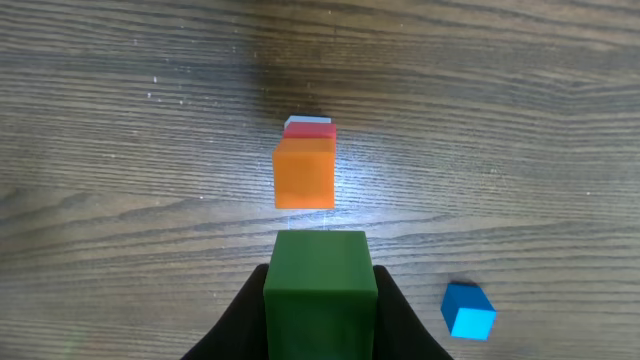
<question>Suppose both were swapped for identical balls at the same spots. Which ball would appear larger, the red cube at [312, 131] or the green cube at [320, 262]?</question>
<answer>the green cube</answer>
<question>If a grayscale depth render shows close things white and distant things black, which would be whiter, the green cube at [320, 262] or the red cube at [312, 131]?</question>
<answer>the green cube</answer>
